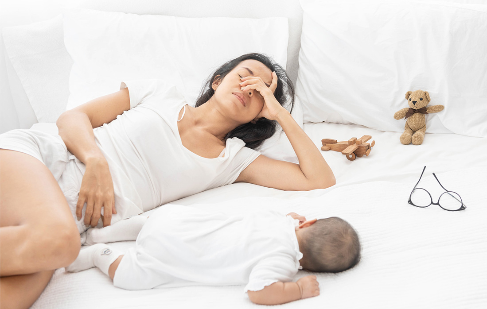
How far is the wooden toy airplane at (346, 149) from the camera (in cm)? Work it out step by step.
Opposite edges: (320, 149), (374, 144)
Physical size ≈ 24.3 cm
Apparent size = √((374 - 320)² + (149 - 144)²) = 54 px
Focal length ≈ 360 px
Depth = focal length · physical size / apparent size = 360 · 24.3 / 54 = 162.0 cm
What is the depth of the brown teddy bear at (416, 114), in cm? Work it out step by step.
Opposite edges: (429, 94), (400, 140)
Physical size ≈ 25.7 cm
Apparent size = √((429 - 400)² + (140 - 94)²) = 54 px
Depth = focal length · physical size / apparent size = 360 · 25.7 / 54 = 171.3 cm
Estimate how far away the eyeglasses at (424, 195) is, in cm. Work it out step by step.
Opposite edges: (415, 184), (464, 209)
Physical size ≈ 18.8 cm
Apparent size = √((464 - 415)² + (209 - 184)²) = 55 px
Depth = focal length · physical size / apparent size = 360 · 18.8 / 55 = 123.1 cm
